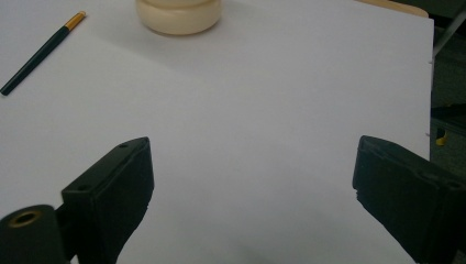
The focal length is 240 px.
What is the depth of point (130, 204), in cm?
7.6
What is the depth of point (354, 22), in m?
0.328
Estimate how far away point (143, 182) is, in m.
0.085
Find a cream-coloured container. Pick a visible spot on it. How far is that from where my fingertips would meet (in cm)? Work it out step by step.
Where the fingertips would meet: pixel (251, 145), depth ~ 11.2 cm
Cream-coloured container: pixel (174, 17), depth ~ 25.4 cm
Ahead = object depth - fingertip depth = 25.4 - 11.2 = 14.2 cm
Right of the fingertips ~ -7.1 cm
Down from the fingertips ~ -12.9 cm
Total distance = sqrt(ahead**2 + right**2 + down**2) = sqrt(14.2**2 + (-7.1)**2 + (-12.9)**2) = 20.5 cm
